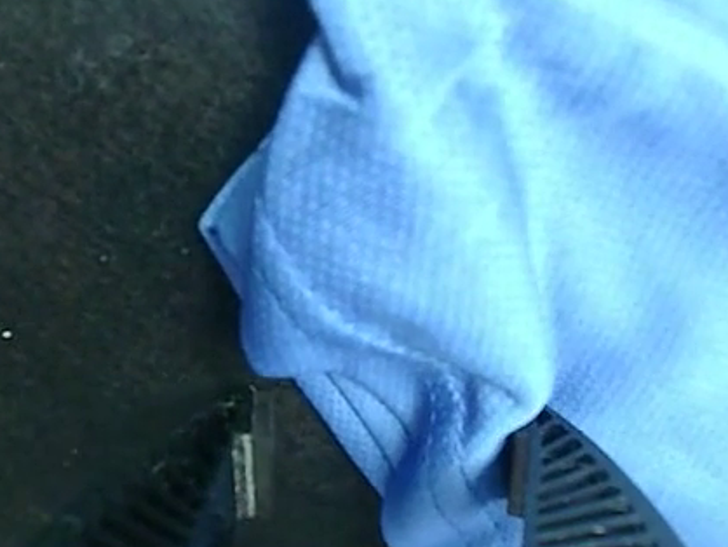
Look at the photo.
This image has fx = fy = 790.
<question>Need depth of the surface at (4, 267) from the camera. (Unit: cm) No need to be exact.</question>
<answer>11 centimeters</answer>
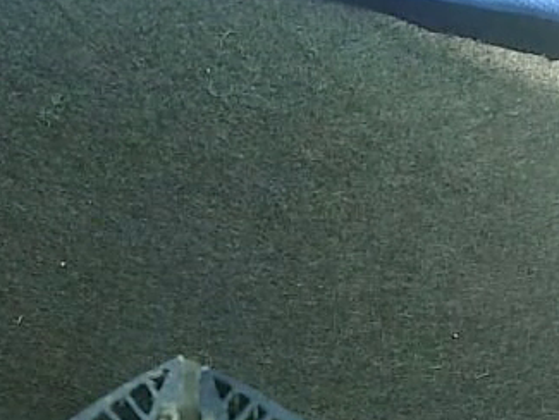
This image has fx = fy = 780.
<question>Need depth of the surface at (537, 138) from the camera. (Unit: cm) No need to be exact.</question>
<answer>24 centimeters</answer>
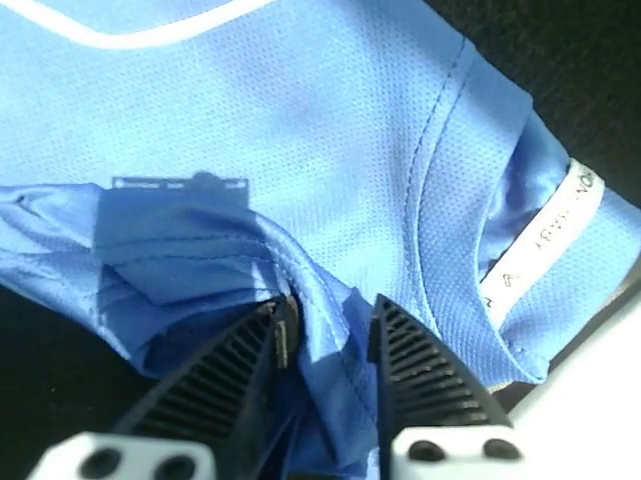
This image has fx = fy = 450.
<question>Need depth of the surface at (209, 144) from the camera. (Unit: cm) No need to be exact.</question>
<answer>13 centimeters</answer>
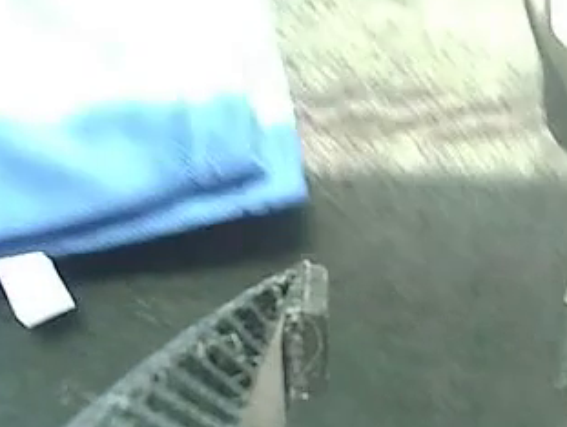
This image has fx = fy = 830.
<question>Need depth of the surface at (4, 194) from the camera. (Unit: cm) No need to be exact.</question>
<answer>24 centimeters</answer>
